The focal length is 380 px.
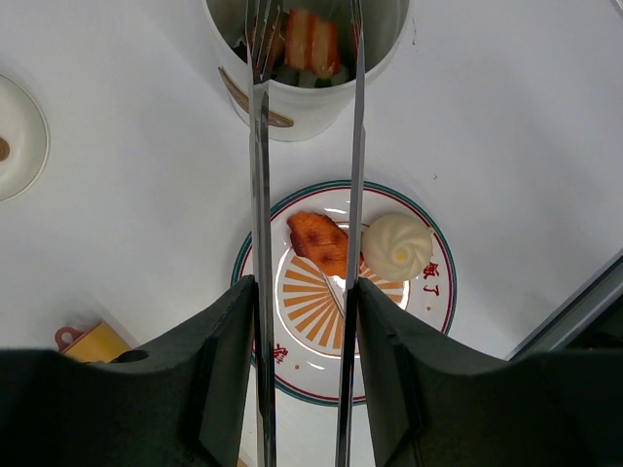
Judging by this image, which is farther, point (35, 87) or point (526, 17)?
point (526, 17)

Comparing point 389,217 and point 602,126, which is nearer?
point 389,217

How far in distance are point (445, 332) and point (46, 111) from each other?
1.272ft

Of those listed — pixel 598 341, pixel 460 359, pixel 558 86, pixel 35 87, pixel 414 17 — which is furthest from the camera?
pixel 598 341

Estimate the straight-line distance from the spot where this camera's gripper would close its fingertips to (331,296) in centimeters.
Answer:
19.8

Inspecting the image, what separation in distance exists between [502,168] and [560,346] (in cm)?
19.0

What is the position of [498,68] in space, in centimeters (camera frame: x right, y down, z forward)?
(17.2, -15.6, 34.8)

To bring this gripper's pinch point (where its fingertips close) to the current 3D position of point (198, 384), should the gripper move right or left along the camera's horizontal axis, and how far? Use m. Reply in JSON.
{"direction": "left", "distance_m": 0.019}

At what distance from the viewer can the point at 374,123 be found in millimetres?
338

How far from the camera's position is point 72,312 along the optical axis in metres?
0.322

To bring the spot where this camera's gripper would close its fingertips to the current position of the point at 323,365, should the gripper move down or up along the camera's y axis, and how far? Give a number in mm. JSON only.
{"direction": "down", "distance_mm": 98}

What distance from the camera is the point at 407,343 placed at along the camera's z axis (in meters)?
0.084

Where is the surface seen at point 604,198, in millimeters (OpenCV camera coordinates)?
(291, -38, 374)

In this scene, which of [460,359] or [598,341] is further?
[598,341]

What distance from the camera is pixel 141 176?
31.9 centimetres

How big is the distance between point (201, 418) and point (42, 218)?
319mm

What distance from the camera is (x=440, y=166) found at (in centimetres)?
35.0

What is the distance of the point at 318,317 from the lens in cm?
34.4

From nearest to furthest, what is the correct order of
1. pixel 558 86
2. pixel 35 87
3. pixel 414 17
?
pixel 35 87, pixel 414 17, pixel 558 86

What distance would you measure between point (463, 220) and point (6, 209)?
1.303ft

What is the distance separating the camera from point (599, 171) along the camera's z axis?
371mm

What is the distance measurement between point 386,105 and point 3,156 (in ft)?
1.014

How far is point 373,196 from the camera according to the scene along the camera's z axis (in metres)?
0.328

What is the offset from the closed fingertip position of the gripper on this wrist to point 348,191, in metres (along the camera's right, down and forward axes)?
(0.032, -0.059, 0.178)

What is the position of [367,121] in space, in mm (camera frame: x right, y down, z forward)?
(48, -103, 337)

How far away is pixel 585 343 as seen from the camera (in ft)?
1.254

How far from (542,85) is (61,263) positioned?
46.2 centimetres
